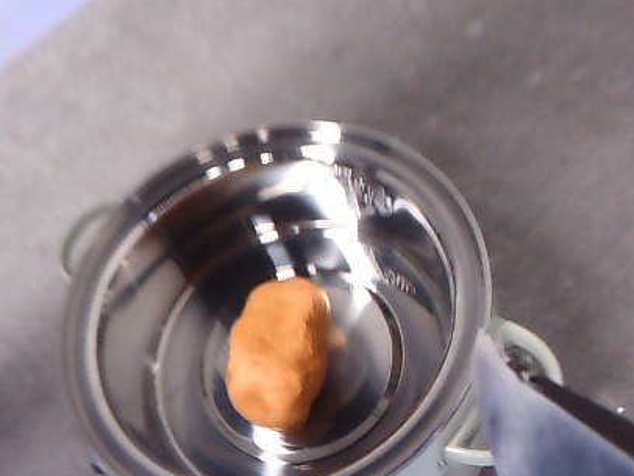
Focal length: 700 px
left or right from the jaws to the orange-brown potato at (277, 362) = right
the orange-brown potato at (277, 362) forward offset from the jaw tips along the gripper's axis (cm) = 22
